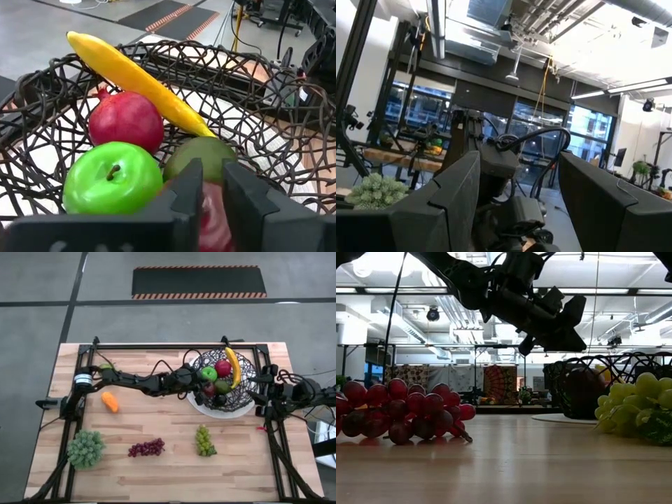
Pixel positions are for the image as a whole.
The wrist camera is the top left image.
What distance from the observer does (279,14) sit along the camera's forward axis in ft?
10.72

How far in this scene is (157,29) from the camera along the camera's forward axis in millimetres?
2796

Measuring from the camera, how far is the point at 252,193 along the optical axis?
67mm

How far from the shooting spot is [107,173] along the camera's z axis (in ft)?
0.59

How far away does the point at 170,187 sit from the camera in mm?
74

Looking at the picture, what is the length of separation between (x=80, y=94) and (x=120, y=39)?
2.47 meters

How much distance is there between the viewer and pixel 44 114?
224 mm

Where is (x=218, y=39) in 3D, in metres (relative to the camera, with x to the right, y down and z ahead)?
(0.610, -1.035, 2.668)

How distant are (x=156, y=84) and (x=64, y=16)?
124.01 inches

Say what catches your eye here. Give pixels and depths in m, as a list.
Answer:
- green apple (111, 178): 0.178 m
- olive-green fruit (203, 148): 0.211 m
- red fruit (125, 121): 0.229 m
- banana (134, 77): 0.262 m

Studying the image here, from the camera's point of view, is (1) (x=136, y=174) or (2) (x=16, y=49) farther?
(2) (x=16, y=49)

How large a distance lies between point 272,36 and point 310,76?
309.6cm

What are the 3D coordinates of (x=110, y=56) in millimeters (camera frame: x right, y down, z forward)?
(-59, -72, 240)

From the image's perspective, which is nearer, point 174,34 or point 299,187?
point 299,187

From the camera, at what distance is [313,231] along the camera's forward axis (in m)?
0.04

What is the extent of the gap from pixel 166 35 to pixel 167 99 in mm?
2603

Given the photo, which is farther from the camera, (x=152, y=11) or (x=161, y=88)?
(x=152, y=11)

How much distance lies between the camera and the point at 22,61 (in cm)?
211.4
